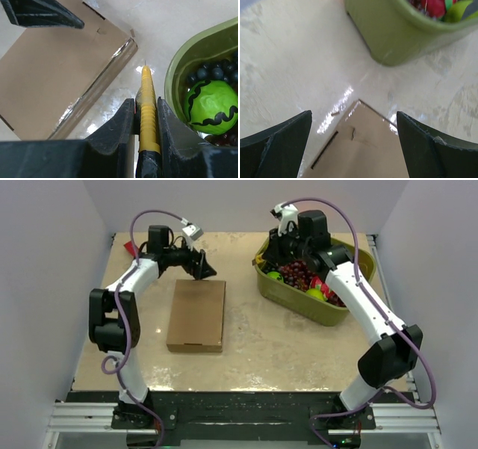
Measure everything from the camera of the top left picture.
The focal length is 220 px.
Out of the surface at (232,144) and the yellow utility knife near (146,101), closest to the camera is the yellow utility knife near (146,101).
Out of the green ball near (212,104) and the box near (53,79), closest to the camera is the green ball.
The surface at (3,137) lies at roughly 50.5 cm from the camera.
